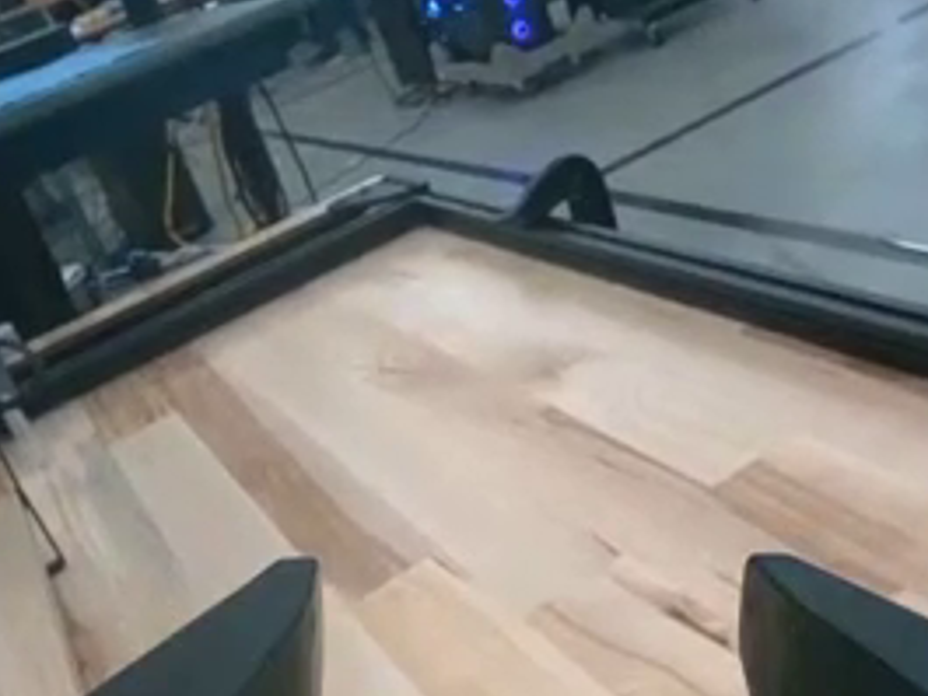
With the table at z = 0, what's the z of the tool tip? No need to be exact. The tool tip's height over the table is 18cm.
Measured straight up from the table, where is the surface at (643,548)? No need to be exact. Measured up from the table, the surface at (643,548) is at 0cm.
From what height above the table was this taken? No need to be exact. The lens's height over the table is 25cm.
